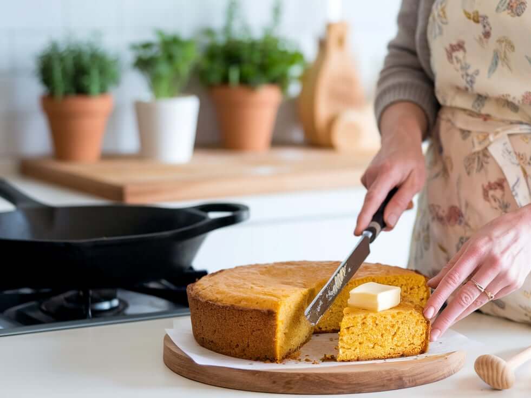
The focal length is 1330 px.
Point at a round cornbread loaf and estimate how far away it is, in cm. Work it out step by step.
Location: (279, 306)
Edges: (191, 320), (424, 278)
Size in pixels = √((424 - 191)² + (320 - 278)²) = 237 px
Actual size ≈ 22.2 cm
Distance = focal length · actual size / size in pixels = 1330 · 22.2 / 237 = 124.6 cm
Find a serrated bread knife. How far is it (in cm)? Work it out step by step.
Location: (348, 265)
Edges: (311, 323), (396, 188)
Size in pixels = √((396 - 311)² + (323 - 188)²) = 160 px
Actual size ≈ 15.2 cm
Distance = focal length · actual size / size in pixels = 1330 · 15.2 / 160 = 126.3 cm
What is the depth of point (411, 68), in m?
1.581
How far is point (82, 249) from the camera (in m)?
1.321
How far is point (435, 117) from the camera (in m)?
1.556
